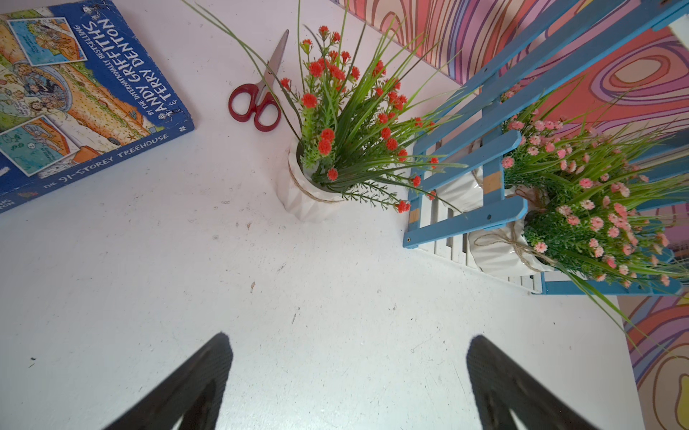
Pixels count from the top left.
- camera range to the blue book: 22 centimeters.
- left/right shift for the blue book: Left: 24 centimeters.
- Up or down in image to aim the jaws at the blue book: Up.
